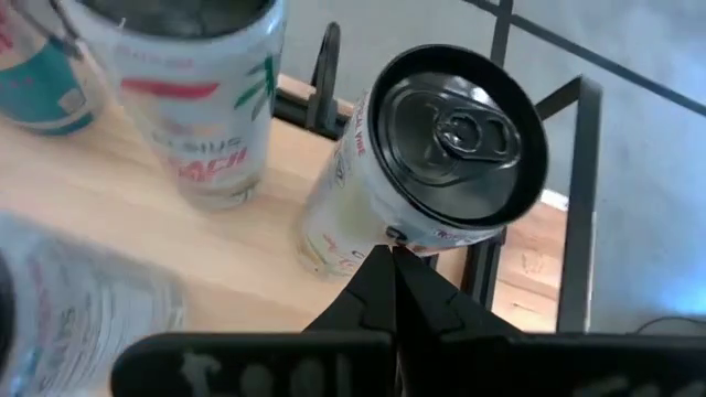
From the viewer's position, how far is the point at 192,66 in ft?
0.290

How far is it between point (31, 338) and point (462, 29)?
5.276 feet

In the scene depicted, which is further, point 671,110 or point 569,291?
point 671,110

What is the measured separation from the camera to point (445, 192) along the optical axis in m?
0.100

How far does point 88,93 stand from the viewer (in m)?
0.201

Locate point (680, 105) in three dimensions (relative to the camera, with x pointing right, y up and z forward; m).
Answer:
(1.380, 0.412, 1.519)

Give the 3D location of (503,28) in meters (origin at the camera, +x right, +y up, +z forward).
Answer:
(0.599, 0.714, 1.464)

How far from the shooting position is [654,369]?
0.034m

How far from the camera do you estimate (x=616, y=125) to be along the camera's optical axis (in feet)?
4.570

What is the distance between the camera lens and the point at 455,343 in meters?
0.056

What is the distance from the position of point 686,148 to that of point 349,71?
1.403 m

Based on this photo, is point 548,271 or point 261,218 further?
point 548,271

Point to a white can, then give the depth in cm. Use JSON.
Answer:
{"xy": [442, 165], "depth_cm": 10.1}

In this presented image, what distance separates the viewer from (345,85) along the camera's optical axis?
3.986 feet

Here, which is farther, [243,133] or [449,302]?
[243,133]

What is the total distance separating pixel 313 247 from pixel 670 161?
1750mm

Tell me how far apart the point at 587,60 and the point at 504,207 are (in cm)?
175.5

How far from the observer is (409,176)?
9.8cm
